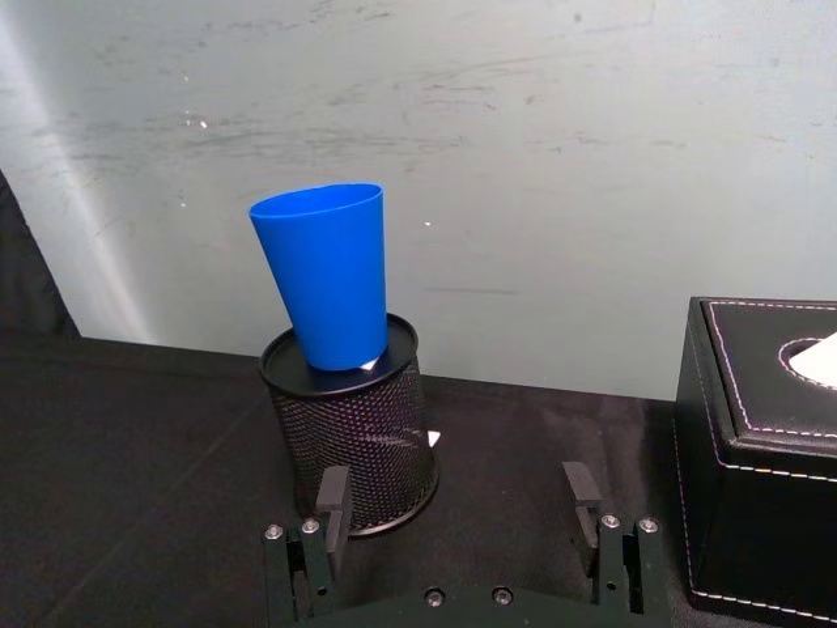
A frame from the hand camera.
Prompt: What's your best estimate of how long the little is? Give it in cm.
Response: 10 centimeters

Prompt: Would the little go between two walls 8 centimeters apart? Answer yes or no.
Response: Yes

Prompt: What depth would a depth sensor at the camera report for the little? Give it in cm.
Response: 23 centimeters

